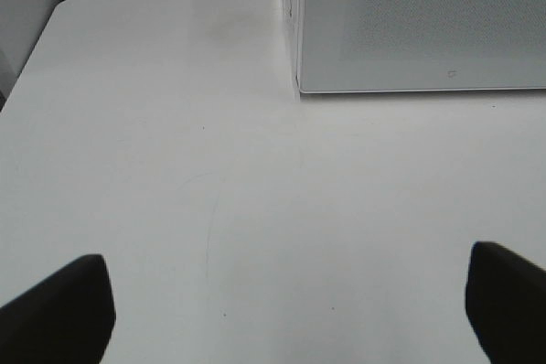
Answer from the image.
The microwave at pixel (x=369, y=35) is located 416 mm from the end effector's fingertips.
